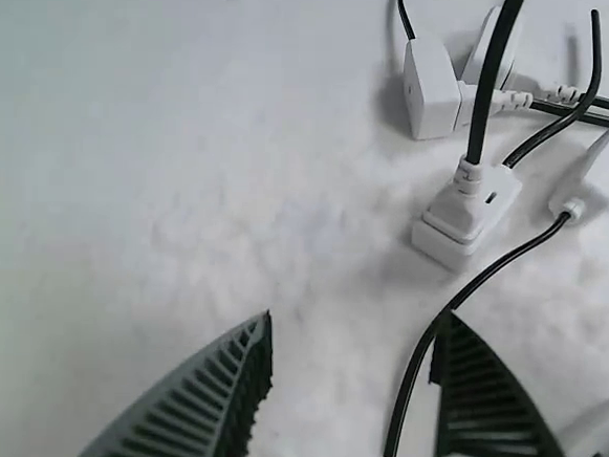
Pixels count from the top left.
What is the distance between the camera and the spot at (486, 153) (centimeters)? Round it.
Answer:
25
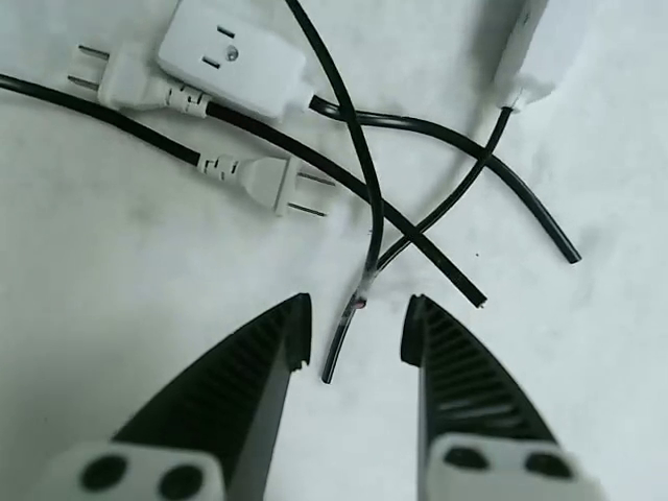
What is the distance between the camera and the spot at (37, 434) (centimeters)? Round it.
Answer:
19
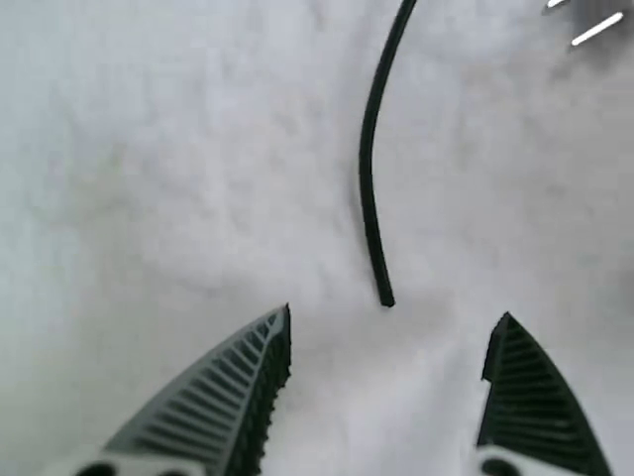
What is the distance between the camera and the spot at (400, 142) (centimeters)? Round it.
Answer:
14
